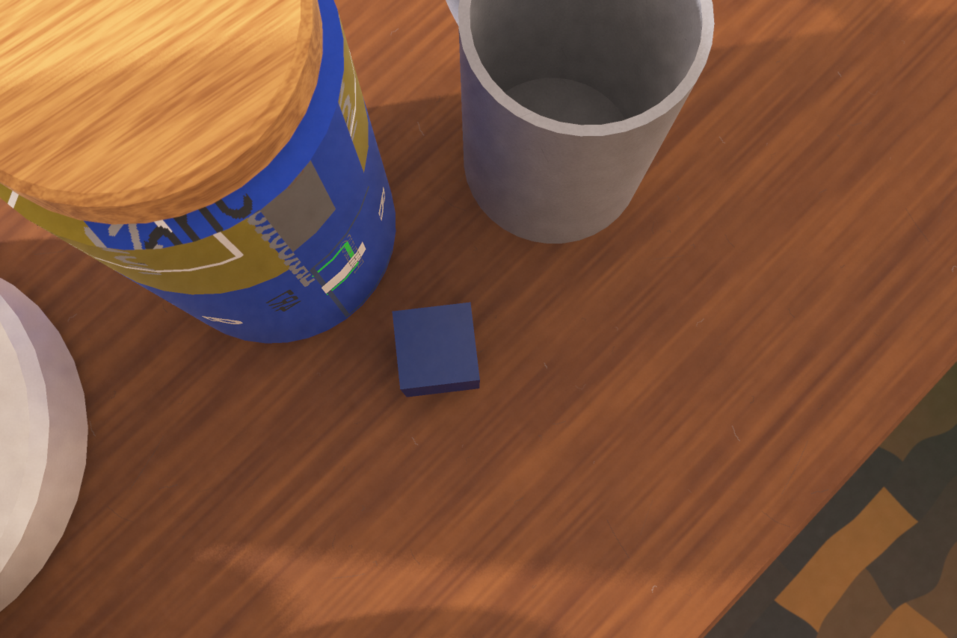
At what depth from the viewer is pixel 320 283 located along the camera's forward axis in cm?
24.7

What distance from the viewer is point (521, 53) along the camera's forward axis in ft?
0.965

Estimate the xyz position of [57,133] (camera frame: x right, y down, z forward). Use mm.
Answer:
(-80, -35, 161)

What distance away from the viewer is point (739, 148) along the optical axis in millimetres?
317

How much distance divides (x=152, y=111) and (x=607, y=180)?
5.23 inches

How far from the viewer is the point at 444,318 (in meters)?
0.278

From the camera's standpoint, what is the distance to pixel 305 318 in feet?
0.889

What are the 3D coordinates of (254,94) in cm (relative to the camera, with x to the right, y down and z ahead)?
(-4.3, -4.3, 16.2)

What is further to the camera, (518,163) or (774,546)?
(774,546)

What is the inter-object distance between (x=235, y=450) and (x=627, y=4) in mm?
196

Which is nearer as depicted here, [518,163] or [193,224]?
[193,224]

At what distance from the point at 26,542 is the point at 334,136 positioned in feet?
0.563

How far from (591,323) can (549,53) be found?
97mm

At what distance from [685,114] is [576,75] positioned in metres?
0.045

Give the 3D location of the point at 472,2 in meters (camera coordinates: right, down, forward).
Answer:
(-0.001, -0.084, 0.226)

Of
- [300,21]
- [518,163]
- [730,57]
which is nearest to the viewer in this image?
[300,21]

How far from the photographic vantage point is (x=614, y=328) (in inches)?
11.98

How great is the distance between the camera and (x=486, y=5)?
24.4 centimetres

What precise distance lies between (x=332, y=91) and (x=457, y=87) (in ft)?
0.479

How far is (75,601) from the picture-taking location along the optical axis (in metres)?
0.286

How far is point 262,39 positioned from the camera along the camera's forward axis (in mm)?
165

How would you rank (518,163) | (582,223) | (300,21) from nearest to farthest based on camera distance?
(300,21)
(518,163)
(582,223)
